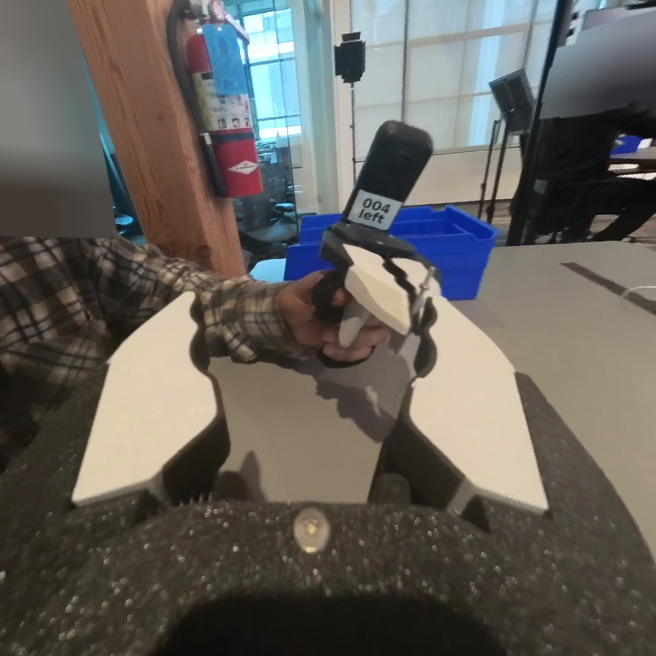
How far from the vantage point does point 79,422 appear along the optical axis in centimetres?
6.7

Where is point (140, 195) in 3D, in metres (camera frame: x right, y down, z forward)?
(-0.425, -0.299, 0.669)

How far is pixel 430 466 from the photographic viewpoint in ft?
0.227

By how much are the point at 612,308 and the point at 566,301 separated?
4.8cm

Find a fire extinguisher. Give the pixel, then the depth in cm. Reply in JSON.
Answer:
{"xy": [231, 123], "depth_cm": 62.4}

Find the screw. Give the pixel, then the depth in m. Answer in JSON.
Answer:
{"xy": [428, 280], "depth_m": 0.163}

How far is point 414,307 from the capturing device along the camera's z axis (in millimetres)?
169

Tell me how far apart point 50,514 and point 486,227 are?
1.649 ft

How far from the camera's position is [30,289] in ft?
0.947

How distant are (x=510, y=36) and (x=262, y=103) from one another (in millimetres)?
3256

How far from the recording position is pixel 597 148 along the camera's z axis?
180.1cm

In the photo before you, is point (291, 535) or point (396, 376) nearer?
point (291, 535)

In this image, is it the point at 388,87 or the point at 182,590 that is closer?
the point at 182,590

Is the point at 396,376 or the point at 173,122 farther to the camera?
the point at 173,122

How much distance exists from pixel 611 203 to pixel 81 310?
2.691 meters

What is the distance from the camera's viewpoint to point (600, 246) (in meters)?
0.638

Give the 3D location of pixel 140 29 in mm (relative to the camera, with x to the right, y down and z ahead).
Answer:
(-338, -539, 521)

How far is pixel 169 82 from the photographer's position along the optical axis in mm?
562

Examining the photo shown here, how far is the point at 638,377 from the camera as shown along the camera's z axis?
0.315 m
